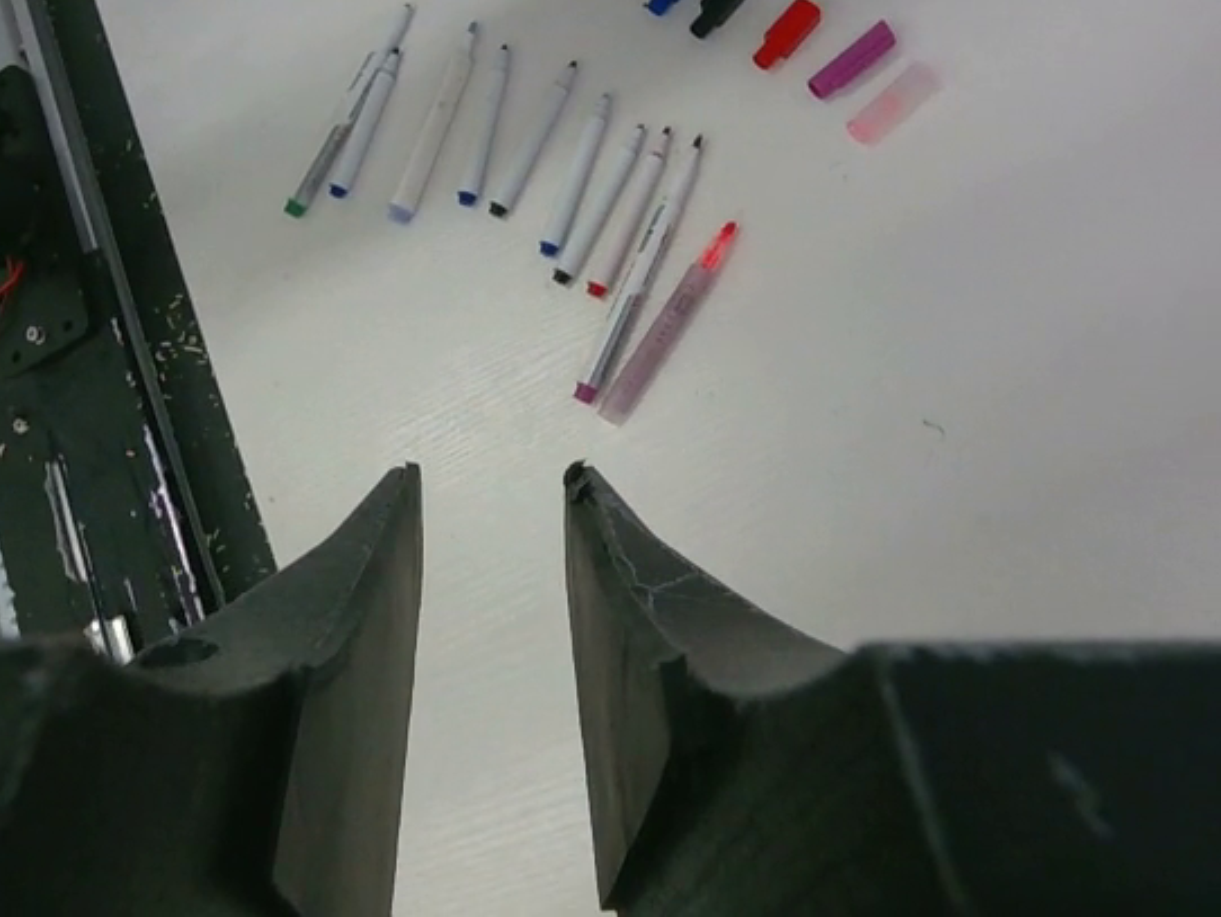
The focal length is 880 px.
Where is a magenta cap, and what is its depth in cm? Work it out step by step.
Position in the image: (861, 55)
Opposite edges: (813, 95), (891, 30)
Size in the image = √((891 - 813)² + (95 - 30)²) = 102 px
Actual size ≈ 4.2 cm
Depth = focal length × actual size / size in the image = 880 × 4.2 / 102 = 36.2 cm
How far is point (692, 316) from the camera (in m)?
0.398
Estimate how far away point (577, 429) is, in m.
0.406
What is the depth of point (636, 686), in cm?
7.3
